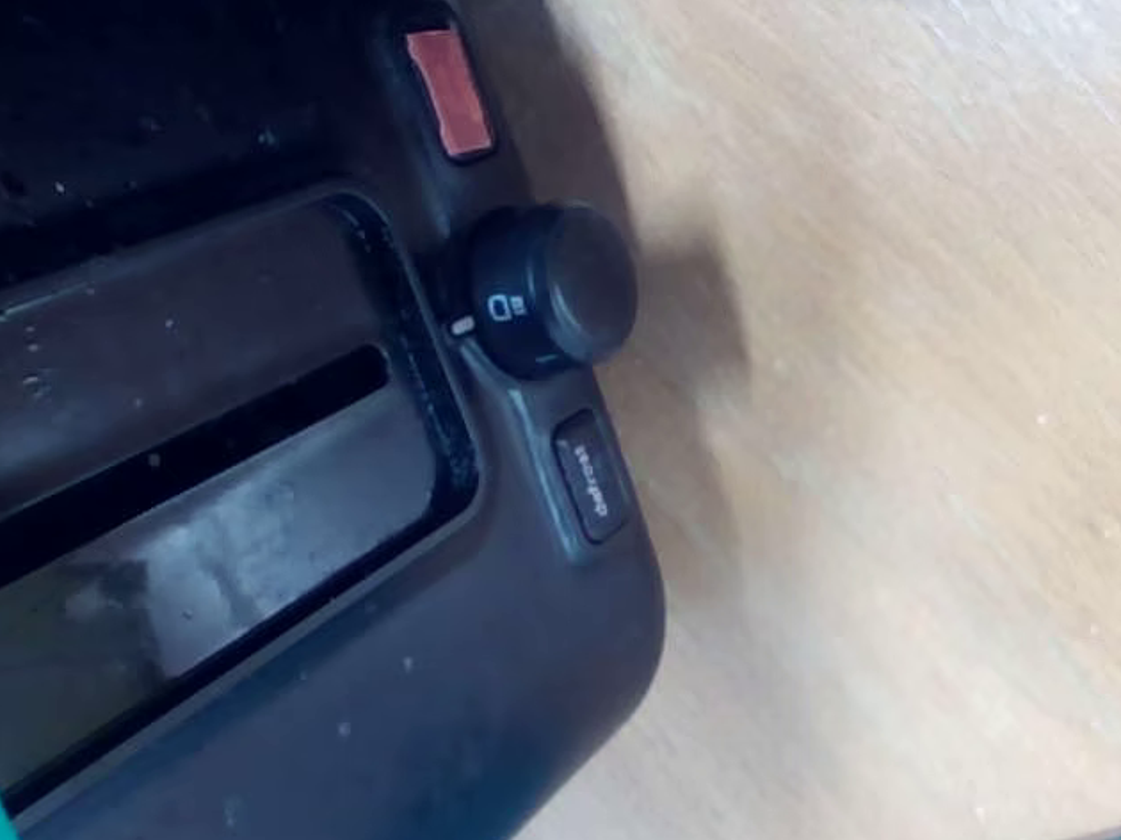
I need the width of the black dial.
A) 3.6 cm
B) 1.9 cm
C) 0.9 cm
A
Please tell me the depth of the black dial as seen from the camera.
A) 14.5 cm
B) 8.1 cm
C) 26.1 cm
C
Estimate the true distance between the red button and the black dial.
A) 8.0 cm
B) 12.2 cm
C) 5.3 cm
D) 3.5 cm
C
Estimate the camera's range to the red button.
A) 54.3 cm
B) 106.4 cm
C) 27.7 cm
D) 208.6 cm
C
